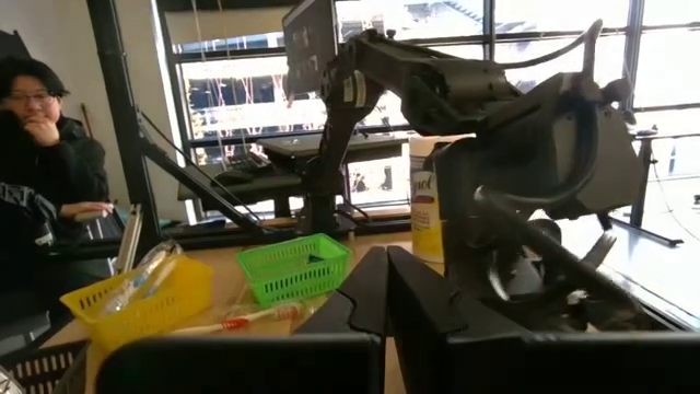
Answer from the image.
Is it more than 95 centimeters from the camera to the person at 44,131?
Yep.
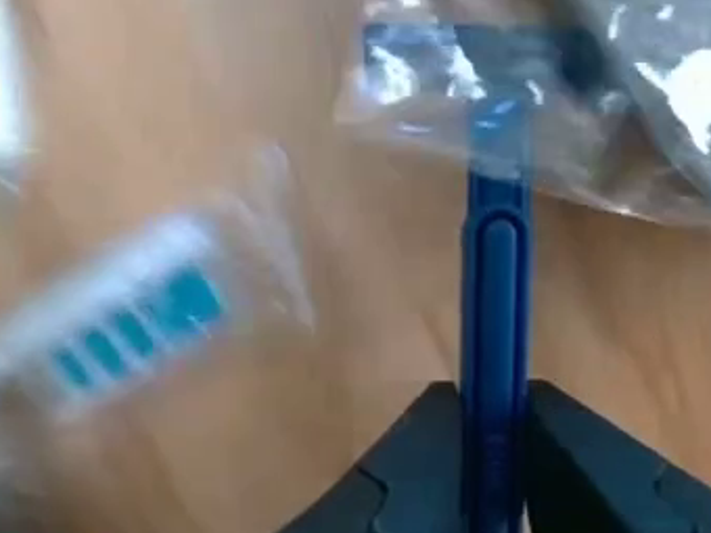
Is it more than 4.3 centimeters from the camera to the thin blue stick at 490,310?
Yep.
